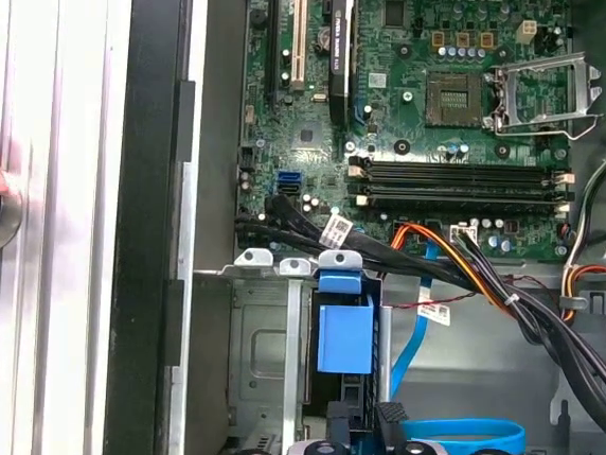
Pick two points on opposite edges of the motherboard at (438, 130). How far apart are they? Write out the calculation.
True span ≈ 22.5 cm
Edge pixels: (243, 130), (550, 130)
Apparent span = 550 - 243 = 307 px
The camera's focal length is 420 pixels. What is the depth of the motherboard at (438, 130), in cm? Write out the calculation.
Depth = focal length · true span / apparent span = 420 · 22.5 / 307 = 30.8 cm
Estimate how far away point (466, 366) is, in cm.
32.0
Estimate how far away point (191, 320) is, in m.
0.158
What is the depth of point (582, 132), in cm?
29.7
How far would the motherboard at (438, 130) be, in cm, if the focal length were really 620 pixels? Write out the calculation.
Depth = focal length · true span / apparent span = 620 · 22.5 / 307 = 45.4 cm
